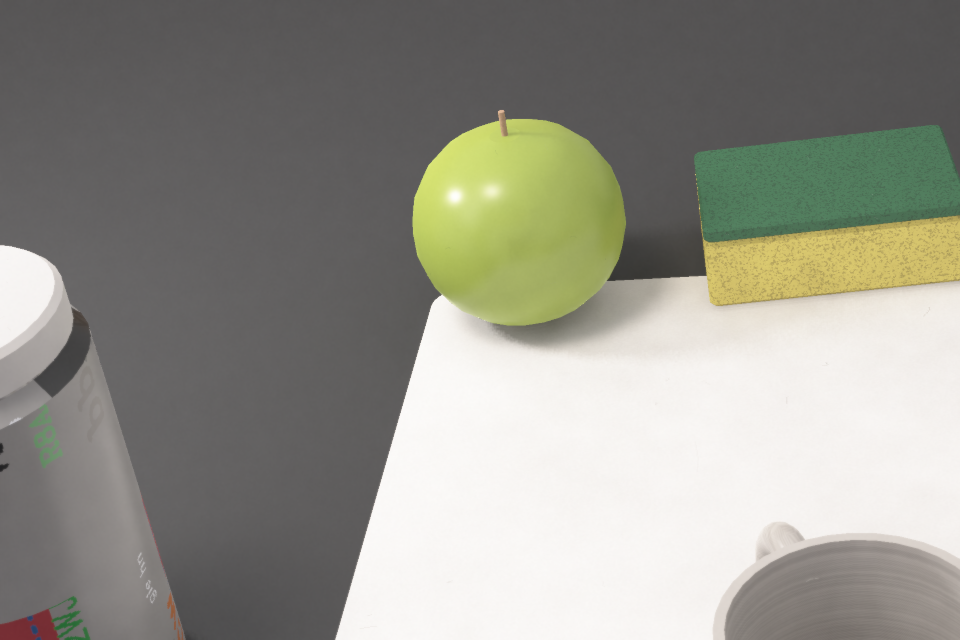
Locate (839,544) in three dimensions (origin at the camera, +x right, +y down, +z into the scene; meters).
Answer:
(0.096, 0.060, 0.514)

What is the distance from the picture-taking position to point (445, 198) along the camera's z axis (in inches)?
28.95

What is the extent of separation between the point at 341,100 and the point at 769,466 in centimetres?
38.4

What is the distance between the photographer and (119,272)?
86.2cm

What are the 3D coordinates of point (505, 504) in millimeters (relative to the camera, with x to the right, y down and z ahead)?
(9, 65, 678)

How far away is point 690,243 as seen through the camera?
80.9cm

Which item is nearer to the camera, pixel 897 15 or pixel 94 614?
pixel 94 614

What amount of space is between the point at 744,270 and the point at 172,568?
24.7cm

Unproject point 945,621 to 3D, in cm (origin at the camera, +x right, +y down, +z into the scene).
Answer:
(12.3, 8.0, 51.2)

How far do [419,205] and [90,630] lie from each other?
0.790ft

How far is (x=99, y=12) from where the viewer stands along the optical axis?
1126mm

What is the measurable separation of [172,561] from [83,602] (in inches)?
4.38

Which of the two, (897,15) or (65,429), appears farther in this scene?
(897,15)

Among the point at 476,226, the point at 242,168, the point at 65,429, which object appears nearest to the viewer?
the point at 65,429

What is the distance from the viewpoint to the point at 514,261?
72.6cm

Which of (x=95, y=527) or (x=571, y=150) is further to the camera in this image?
(x=571, y=150)

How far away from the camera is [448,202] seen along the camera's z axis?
734mm

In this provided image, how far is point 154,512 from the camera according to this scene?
707mm

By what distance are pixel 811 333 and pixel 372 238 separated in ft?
0.70

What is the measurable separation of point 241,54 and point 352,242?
23.2 centimetres

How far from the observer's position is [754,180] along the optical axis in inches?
30.30

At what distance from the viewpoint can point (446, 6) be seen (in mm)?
1057

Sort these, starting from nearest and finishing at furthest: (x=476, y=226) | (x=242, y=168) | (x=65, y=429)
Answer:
(x=65, y=429) < (x=476, y=226) < (x=242, y=168)
